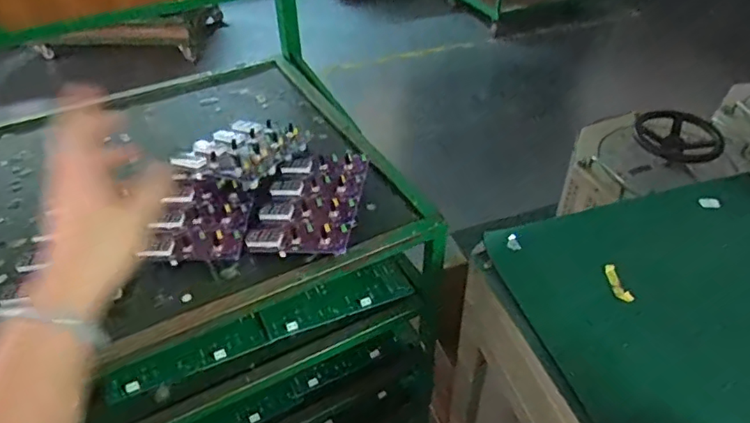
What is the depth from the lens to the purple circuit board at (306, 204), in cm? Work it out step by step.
Opposite edges: (248, 250), (367, 162)
True span parallel to the image plane ≈ 18.3 cm
Span in the image = √((367 - 248)² + (250 - 162)²) = 148 px
Focal length ≈ 540 px
Depth = focal length · true span / span in the image = 540 · 18.3 / 148 = 66.8 cm
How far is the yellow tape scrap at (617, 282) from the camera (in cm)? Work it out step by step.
Opposite edges: (605, 265), (629, 303)
True span parallel to the image plane ≈ 4.9 cm
Span in the image = √((629 - 605)² + (303 - 265)²) = 45 px
Depth = focal length · true span / span in the image = 540 · 4.9 / 45 = 58.8 cm
